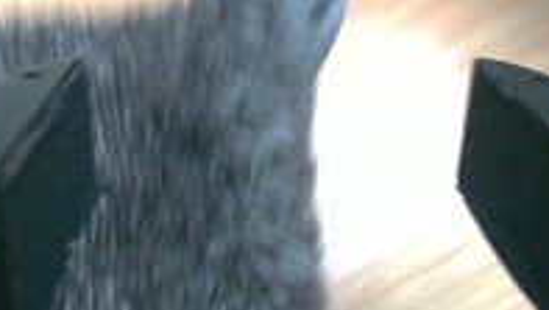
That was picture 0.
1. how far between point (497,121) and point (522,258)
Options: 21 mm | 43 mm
21 mm
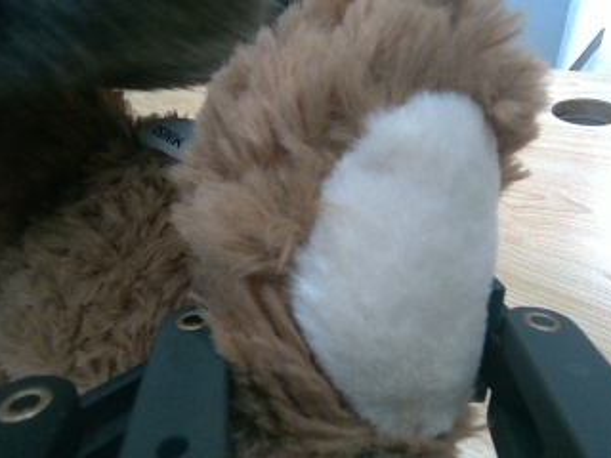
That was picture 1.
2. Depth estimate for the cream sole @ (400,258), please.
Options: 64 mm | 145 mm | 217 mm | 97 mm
64 mm
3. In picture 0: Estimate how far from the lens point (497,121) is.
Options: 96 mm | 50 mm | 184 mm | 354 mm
96 mm
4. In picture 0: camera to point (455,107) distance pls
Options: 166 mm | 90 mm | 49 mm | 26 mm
166 mm
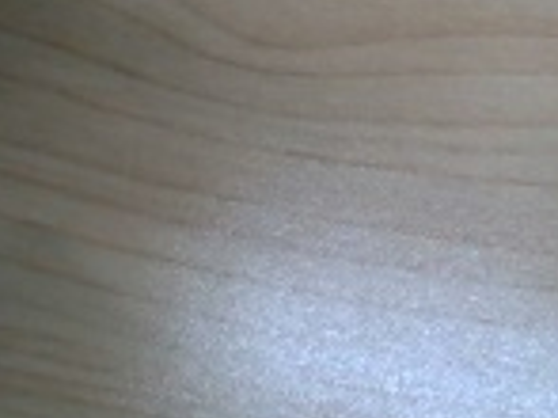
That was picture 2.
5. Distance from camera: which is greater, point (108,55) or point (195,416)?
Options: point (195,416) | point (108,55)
point (108,55)
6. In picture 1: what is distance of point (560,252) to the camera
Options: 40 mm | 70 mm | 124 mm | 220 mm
220 mm
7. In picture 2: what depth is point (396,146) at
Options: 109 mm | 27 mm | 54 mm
109 mm
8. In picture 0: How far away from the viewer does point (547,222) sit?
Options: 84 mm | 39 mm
84 mm
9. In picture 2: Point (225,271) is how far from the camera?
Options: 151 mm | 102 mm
102 mm
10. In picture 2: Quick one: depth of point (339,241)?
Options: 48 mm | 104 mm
104 mm
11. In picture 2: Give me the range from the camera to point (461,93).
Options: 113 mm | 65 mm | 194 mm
113 mm
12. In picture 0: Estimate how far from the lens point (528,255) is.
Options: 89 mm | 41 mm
89 mm
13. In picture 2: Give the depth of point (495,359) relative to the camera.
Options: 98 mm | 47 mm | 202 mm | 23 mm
98 mm
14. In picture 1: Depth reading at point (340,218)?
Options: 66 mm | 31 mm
66 mm
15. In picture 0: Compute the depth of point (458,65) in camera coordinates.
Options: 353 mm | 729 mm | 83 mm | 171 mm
171 mm
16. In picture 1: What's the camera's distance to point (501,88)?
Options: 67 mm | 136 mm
67 mm
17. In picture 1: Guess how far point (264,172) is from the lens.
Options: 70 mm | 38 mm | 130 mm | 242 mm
70 mm
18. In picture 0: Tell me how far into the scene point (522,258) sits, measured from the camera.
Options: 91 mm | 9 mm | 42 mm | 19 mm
91 mm
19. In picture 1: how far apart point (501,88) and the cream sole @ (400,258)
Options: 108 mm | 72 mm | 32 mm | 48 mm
32 mm
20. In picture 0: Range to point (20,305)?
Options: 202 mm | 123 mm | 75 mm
75 mm
